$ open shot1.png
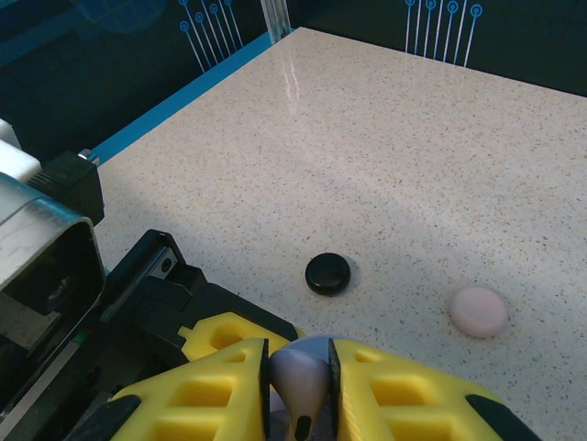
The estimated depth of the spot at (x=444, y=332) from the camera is 34.1 cm.
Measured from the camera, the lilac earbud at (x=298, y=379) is 8.7 cm away.
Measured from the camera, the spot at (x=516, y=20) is 49.2 cm away.
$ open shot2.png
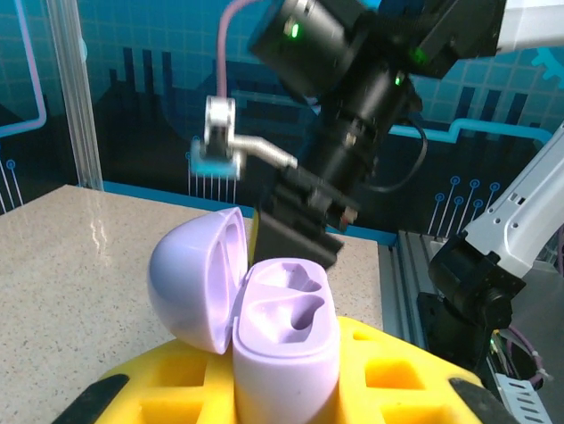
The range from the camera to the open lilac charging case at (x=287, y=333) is 6.8 cm.
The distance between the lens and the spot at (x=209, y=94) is 70.7 cm.
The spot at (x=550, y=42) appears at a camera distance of 26.6 cm.
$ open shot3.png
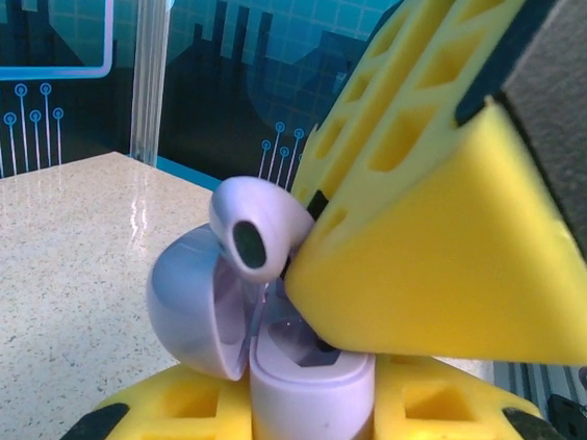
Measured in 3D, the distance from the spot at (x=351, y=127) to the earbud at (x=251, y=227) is 2.8 cm.
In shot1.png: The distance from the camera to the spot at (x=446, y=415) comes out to 5.6 cm.
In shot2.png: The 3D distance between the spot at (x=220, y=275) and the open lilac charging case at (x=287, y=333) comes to 1.7 cm.
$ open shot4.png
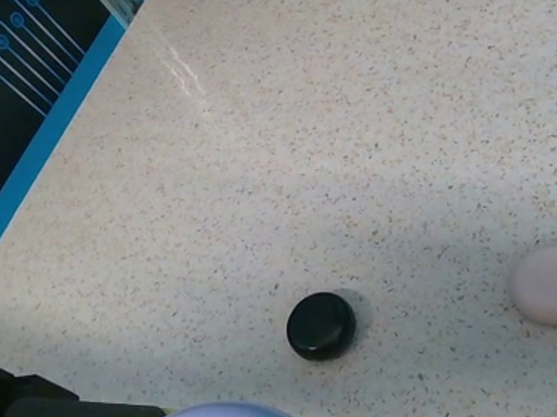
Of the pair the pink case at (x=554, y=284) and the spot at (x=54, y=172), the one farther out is the spot at (x=54, y=172).
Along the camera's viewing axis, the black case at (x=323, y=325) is 38.7 cm out.
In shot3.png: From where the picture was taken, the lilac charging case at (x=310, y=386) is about 6.0 cm away.
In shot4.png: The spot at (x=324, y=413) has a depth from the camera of 37.0 cm.
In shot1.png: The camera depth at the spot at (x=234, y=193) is 50.7 cm.
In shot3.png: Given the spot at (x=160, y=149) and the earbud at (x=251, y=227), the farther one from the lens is the spot at (x=160, y=149).
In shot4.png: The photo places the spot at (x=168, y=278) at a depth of 50.7 cm.
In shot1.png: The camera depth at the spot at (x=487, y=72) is 56.6 cm.
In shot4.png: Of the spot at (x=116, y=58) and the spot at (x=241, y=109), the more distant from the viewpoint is the spot at (x=116, y=58).
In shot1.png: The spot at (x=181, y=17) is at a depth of 66.9 cm.
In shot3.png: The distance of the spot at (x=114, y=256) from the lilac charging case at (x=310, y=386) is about 48.4 cm.
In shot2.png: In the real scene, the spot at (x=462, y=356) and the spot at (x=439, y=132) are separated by 40.1 cm, point to point.
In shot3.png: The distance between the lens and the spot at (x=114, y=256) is 49.2 cm.
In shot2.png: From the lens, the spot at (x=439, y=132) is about 64.3 cm away.
